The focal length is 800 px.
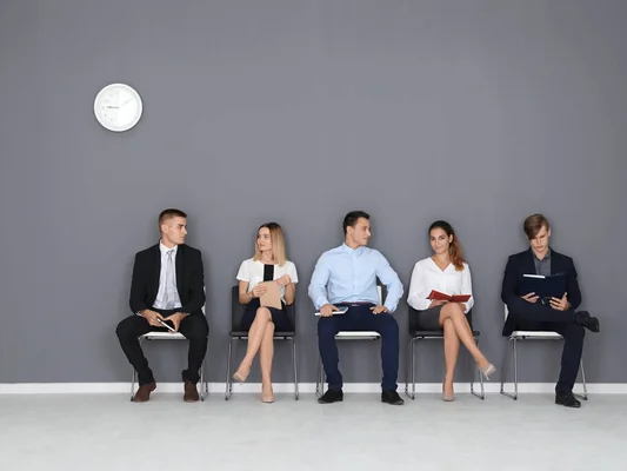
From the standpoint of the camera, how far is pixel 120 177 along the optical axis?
571 cm

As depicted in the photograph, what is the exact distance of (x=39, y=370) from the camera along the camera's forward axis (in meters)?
5.60

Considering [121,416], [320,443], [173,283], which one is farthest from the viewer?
[173,283]

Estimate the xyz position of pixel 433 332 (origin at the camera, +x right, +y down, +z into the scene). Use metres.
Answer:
(0.79, 0.64, 5.26)

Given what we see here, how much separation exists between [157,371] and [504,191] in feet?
9.12

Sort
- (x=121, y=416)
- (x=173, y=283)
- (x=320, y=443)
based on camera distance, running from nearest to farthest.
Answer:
(x=320, y=443) < (x=121, y=416) < (x=173, y=283)

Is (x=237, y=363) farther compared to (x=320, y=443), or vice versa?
(x=237, y=363)

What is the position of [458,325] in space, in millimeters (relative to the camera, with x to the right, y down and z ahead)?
(938, 583, 5159)

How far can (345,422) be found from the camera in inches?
169

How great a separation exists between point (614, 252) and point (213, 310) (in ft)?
9.46

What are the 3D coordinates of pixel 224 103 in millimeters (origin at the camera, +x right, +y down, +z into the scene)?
(-645, -955, 5747)

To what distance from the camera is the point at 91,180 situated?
5.70 metres

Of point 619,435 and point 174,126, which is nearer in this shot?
point 619,435

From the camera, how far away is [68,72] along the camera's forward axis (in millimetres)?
5724

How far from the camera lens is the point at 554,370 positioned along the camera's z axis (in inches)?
221

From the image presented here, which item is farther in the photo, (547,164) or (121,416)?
(547,164)

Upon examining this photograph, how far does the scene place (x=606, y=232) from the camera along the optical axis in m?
5.67

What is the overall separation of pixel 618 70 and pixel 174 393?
12.8 ft

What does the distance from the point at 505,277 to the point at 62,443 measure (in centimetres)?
309

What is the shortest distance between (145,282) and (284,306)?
3.12 ft

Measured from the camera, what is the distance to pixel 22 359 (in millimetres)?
5603

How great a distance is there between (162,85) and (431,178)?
2047mm

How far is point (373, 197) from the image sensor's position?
225 inches
